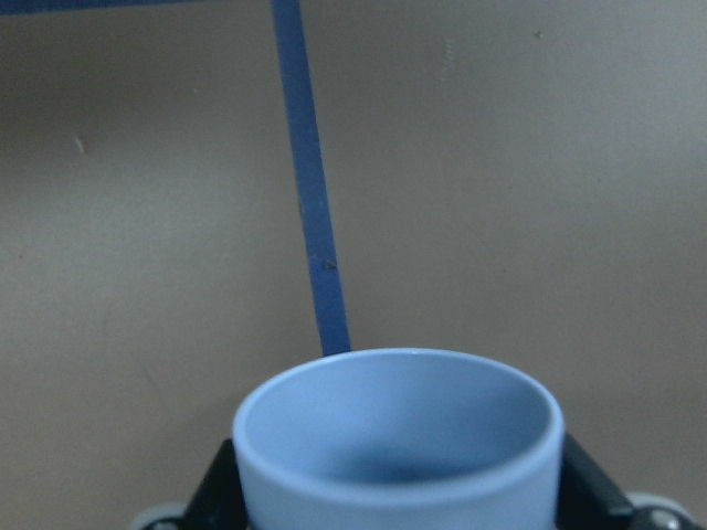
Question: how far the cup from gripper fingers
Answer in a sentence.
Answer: The fingertips are 4 mm from the cup.

